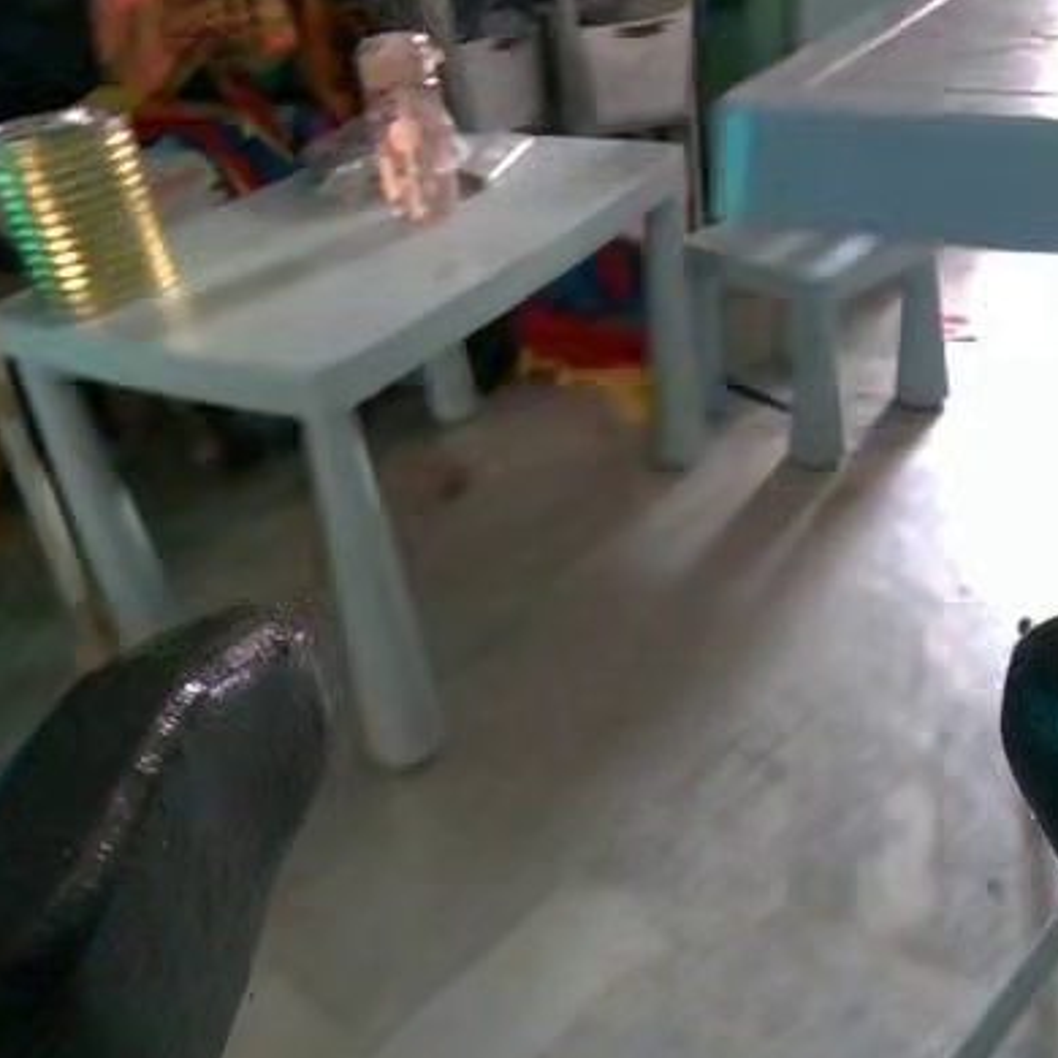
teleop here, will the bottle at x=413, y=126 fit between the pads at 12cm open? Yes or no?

yes

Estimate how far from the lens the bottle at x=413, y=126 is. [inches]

46.9in

